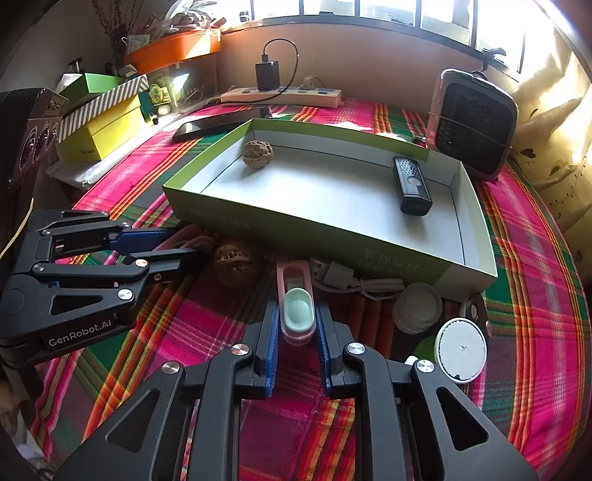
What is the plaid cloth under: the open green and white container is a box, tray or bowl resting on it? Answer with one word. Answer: Box
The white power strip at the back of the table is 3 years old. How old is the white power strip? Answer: 3 years old
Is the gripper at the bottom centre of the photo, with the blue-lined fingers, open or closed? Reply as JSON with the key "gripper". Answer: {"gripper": "open"}
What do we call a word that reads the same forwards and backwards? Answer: A word that reads the same in both directions is called a palindrome.
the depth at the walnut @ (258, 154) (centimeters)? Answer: Approximately 20.1cm.
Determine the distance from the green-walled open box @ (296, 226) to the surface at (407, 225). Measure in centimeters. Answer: Approximately 9.6cm.
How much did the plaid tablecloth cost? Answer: I can't tell the tablecloth's price from the photo.
